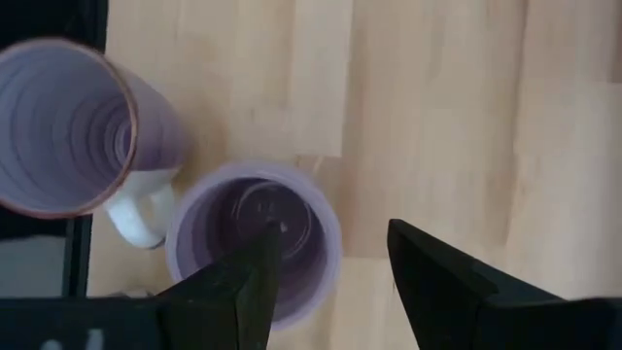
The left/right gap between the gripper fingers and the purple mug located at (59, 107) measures 6 inches left.
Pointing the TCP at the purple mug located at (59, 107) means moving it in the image up.
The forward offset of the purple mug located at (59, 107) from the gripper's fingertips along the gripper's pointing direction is 3 inches.
